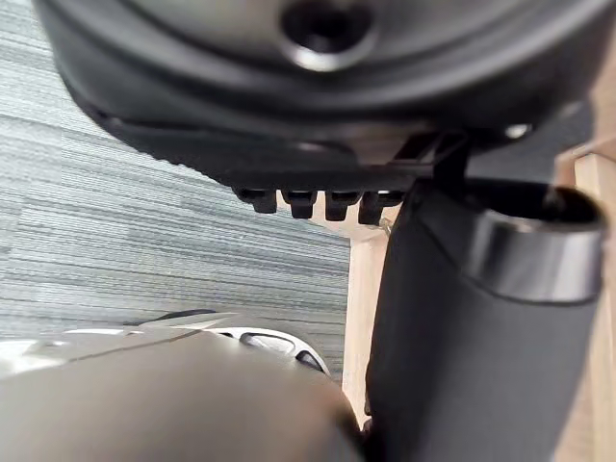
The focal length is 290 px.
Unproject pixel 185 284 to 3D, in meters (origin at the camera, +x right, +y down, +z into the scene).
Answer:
(-0.251, 0.069, 0.530)

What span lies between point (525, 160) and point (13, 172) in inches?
26.73

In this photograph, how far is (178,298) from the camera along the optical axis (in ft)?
1.716

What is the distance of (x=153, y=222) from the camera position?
1.718 ft

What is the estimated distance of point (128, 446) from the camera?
0.080 metres

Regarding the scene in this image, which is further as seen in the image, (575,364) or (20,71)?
(20,71)

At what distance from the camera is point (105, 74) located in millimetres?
40

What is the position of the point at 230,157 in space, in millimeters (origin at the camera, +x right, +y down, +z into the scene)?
(-17, -17, 55)

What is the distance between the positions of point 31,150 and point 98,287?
0.822ft

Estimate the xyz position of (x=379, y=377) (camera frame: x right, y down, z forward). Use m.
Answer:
(0.013, 0.029, 0.063)

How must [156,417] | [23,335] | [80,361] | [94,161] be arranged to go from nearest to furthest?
[156,417] < [80,361] < [23,335] < [94,161]

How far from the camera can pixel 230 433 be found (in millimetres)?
67

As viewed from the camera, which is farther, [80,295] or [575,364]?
[80,295]

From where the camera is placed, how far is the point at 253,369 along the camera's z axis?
4.22 inches

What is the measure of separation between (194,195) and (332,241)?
0.297 metres

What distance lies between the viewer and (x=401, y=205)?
2.38 inches

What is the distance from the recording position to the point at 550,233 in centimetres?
3.8

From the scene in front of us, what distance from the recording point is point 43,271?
1.503 ft

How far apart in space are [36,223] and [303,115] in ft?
2.041

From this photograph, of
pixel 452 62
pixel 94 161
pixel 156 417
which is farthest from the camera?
pixel 94 161

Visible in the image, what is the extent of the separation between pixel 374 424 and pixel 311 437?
0.018 metres

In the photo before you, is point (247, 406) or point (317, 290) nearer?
point (247, 406)

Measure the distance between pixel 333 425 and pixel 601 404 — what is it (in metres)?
0.266
